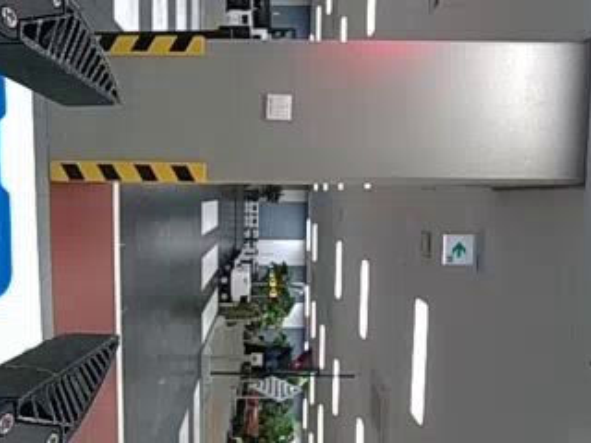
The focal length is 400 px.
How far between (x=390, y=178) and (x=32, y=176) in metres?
1.70

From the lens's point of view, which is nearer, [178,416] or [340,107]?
[340,107]

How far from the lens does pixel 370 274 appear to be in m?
6.18

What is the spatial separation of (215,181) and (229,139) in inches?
8.75

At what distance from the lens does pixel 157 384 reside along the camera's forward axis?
13.485 ft

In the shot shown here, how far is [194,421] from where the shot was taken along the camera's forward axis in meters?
5.93

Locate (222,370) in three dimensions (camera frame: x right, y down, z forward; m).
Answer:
(-1.292, 2.625, 6.965)

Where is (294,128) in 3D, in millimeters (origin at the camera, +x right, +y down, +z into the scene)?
(-8, -459, 1969)

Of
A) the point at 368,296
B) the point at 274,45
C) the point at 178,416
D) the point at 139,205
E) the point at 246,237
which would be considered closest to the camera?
the point at 274,45

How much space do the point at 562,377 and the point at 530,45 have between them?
1.71m

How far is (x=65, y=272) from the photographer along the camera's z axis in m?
2.17

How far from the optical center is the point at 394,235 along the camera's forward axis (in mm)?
5091

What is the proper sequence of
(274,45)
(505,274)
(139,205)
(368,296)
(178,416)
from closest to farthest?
1. (274,45)
2. (505,274)
3. (139,205)
4. (178,416)
5. (368,296)

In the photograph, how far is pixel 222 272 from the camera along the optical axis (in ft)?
28.97

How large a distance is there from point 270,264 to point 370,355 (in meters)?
4.94

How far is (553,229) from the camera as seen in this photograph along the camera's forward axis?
89.70 inches

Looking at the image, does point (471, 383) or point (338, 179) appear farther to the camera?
point (471, 383)

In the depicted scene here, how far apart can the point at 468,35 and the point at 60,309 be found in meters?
3.48

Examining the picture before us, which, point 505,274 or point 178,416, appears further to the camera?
point 178,416

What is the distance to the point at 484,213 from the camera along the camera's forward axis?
117.70 inches

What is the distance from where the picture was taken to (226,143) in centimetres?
195.1

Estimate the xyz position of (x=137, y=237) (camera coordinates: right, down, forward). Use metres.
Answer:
(-1.375, 0.137, 3.384)

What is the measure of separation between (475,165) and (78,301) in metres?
2.34
